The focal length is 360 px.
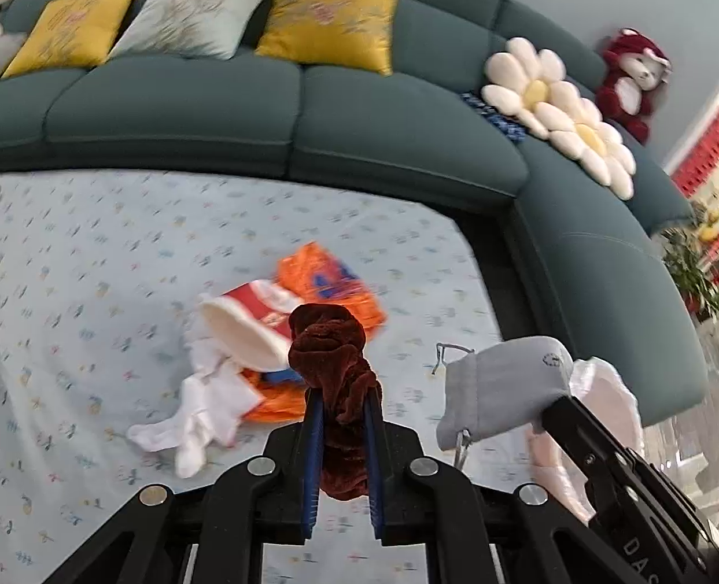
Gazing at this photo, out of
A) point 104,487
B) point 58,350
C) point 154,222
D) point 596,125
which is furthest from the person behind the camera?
point 596,125

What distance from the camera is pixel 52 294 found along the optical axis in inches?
11.70

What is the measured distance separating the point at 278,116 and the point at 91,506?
839mm

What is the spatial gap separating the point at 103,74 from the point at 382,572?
1.22m

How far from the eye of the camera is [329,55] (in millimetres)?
943

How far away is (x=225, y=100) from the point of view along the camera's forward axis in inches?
28.84

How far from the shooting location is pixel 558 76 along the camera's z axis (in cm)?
117.0

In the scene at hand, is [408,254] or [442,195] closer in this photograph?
[408,254]

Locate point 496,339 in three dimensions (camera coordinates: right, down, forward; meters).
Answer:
(0.186, 0.063, 0.457)

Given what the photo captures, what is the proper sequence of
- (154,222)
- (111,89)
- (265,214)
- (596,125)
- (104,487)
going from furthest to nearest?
(596,125) → (111,89) → (265,214) → (154,222) → (104,487)

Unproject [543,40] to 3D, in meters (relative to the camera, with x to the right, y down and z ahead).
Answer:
(0.835, -1.131, 1.140)

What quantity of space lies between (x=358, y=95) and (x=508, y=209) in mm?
564

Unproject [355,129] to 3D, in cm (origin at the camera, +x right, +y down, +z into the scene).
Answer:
(-0.7, -40.3, 82.2)

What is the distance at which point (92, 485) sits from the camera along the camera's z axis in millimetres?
214

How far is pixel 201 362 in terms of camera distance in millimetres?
292

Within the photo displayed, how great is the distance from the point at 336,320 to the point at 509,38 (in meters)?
1.64

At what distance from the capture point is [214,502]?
2.25 inches

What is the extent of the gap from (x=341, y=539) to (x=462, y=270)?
1.290 ft

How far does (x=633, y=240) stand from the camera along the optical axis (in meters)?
0.92

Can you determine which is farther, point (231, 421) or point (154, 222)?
point (154, 222)

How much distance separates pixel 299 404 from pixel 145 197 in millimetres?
354

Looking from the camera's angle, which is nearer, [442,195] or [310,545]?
[310,545]

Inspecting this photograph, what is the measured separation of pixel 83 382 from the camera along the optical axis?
10.39 inches
